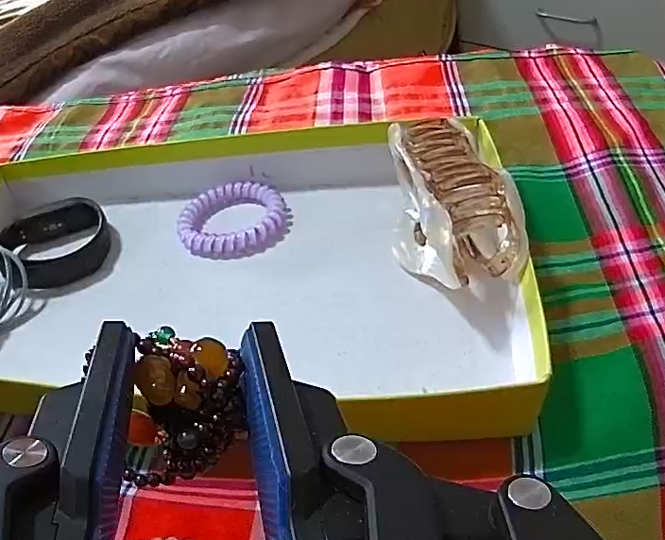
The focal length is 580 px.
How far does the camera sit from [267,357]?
10.4cm

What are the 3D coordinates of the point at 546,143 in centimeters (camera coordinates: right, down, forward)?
(12.1, -6.4, 30.1)

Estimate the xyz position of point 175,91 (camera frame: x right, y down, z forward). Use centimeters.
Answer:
(-11.1, -12.9, 39.4)

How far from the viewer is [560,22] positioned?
2.547ft

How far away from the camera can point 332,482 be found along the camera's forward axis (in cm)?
7.9

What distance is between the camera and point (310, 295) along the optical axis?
244 mm

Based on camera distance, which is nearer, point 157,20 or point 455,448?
point 455,448

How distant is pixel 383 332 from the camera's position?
227mm

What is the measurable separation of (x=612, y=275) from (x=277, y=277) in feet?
0.485

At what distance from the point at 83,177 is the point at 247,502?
0.207 metres

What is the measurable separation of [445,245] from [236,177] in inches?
5.30

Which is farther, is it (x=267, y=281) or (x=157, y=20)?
(x=157, y=20)

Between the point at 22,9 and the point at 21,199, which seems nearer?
the point at 21,199

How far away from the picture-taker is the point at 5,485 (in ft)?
0.206

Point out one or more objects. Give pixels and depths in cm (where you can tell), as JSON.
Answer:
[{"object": "yellow-green box", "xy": [423, 416], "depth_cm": 17.7}, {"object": "dark red beaded bracelet", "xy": [192, 393]}]

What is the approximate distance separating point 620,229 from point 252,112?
0.226m

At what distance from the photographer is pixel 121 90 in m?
0.543

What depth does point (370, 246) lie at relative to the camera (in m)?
0.261
